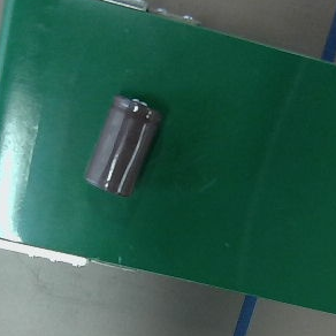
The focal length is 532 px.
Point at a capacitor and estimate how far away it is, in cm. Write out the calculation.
Position in the image: (123, 144)
Opposite edges: (106, 191), (140, 102)
Span in pixels = √((140 - 106)² + (191 - 102)²) = 95 px
Physical span ≈ 5.4 cm
Depth = focal length × physical span / span in pixels = 532 × 5.4 / 95 = 30.2 cm
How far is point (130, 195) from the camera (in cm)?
32.9
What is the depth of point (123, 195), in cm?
31.1
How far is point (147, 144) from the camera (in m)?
0.304
